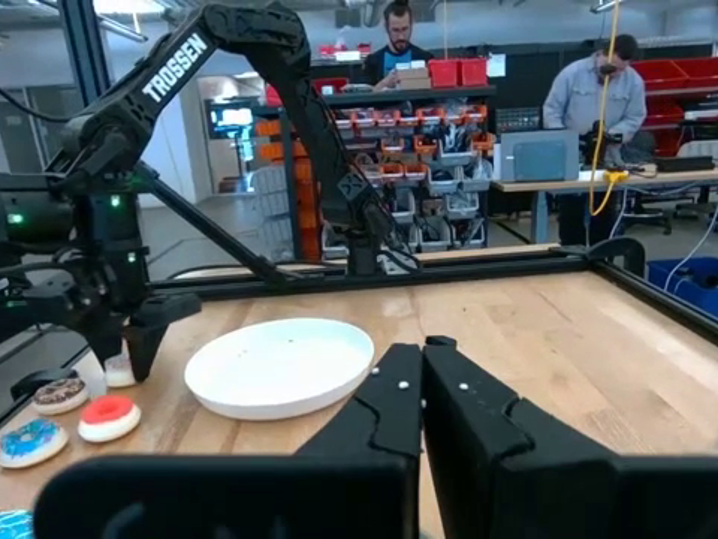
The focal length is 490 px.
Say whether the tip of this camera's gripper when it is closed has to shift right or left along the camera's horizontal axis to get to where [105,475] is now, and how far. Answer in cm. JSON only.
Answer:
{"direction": "left", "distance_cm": 3.2}

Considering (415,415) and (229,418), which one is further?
(229,418)

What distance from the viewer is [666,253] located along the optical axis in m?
2.957

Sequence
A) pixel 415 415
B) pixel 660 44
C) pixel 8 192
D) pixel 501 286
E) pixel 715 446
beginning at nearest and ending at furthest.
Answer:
pixel 415 415 → pixel 715 446 → pixel 8 192 → pixel 501 286 → pixel 660 44

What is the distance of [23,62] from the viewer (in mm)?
4350

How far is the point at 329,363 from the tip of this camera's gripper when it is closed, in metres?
0.401

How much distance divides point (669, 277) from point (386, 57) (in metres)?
1.850

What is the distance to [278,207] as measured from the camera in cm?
258.4

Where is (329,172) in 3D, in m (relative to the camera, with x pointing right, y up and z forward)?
(-0.041, 0.137, 0.690)

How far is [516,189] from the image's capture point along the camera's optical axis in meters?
1.967

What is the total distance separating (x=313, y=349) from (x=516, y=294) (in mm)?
324

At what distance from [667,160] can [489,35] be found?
2774mm

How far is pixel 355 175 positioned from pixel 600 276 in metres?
0.410

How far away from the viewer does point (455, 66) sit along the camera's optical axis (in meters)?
2.137

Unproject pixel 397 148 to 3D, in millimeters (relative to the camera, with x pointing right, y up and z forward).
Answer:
(178, 559, 2237)

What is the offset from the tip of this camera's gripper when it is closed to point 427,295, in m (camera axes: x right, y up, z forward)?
(0.087, -0.020, 0.605)

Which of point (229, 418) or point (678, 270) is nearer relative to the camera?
point (229, 418)

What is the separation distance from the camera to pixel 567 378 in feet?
1.522

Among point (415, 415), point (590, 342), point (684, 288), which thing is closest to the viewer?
point (415, 415)

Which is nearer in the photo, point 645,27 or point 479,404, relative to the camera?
point 479,404

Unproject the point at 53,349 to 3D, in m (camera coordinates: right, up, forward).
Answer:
(-1.586, -0.415, 2.523)

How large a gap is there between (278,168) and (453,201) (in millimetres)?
971

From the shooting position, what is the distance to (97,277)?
0.470m

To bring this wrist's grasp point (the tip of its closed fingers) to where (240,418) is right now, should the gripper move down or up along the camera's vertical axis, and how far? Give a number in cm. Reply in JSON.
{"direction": "down", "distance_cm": 11.7}

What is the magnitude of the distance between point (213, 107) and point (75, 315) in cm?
427.5

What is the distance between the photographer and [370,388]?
0.078 meters

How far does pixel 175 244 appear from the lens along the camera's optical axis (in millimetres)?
3418
